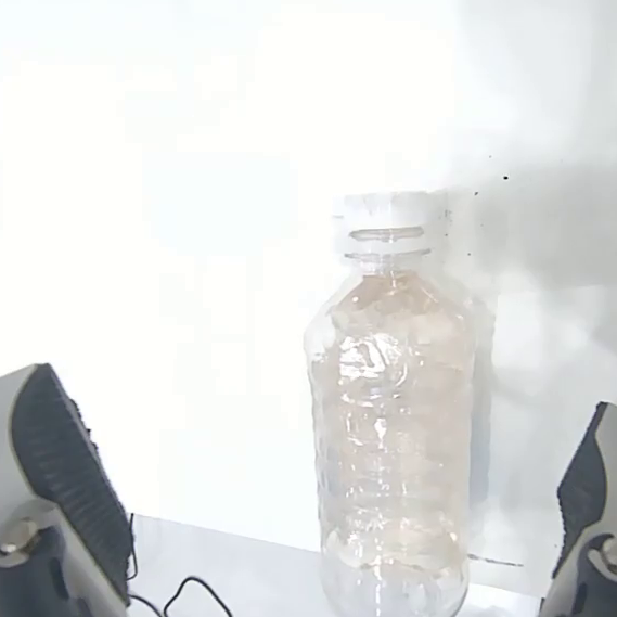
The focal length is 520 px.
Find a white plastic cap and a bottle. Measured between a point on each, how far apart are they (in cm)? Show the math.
White plastic cap: at (424, 208), depth ≈ 20.4 cm
Bottle: at (390, 347), depth ≈ 19.2 cm
Gap across the image ≈ 5.7 cm
Depth gap = 20.4 - 19.2 = 1.2 cm
Straight-line distance = √(gap across the image² + depth gap²) = √(5.7² + 1.2²) = 5.8 cm
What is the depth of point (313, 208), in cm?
22.2
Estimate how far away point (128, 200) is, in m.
0.242
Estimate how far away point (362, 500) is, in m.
0.213
